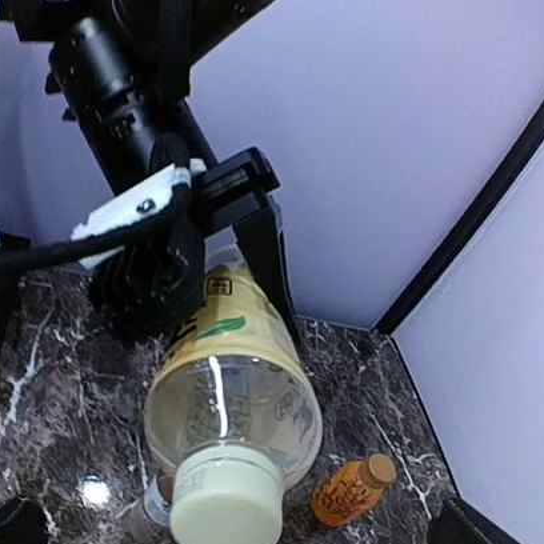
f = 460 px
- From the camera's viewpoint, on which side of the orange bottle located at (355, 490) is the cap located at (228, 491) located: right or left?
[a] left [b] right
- [a] left
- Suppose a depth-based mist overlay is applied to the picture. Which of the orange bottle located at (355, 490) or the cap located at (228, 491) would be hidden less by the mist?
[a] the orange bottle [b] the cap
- [b] the cap
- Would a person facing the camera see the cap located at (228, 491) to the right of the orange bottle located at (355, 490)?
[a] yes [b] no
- [a] yes
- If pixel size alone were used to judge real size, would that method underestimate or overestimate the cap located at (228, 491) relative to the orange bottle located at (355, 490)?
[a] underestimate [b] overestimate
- [b] overestimate
